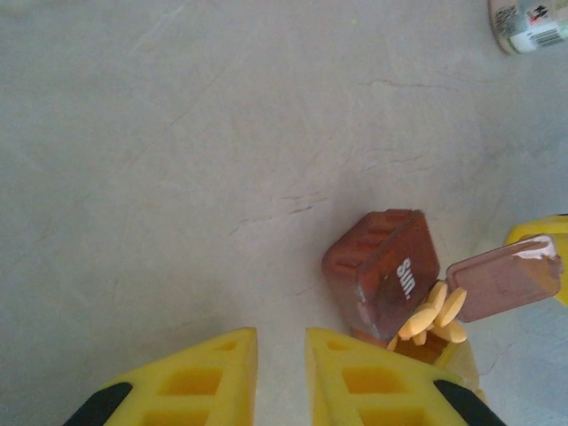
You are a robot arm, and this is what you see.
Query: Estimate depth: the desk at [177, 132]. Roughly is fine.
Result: approx. 0.09 meters
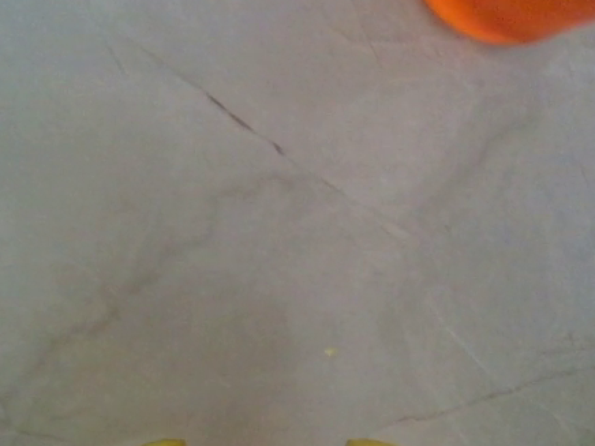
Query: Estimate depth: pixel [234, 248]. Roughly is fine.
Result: approx. 0.10 meters
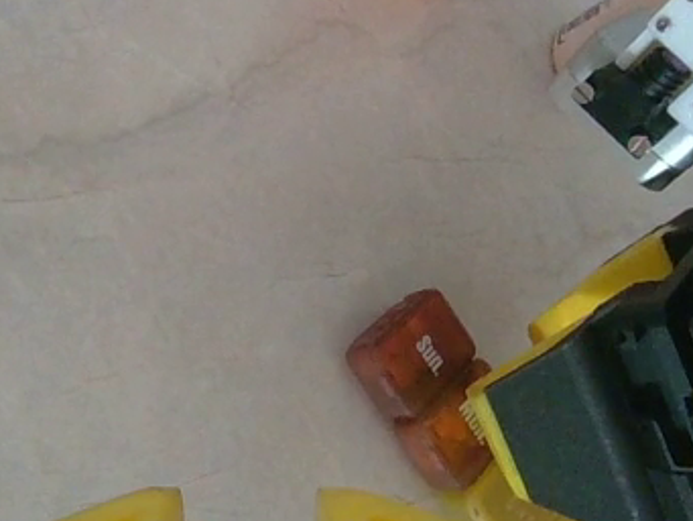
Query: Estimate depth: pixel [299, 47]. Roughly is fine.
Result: approx. 0.30 meters
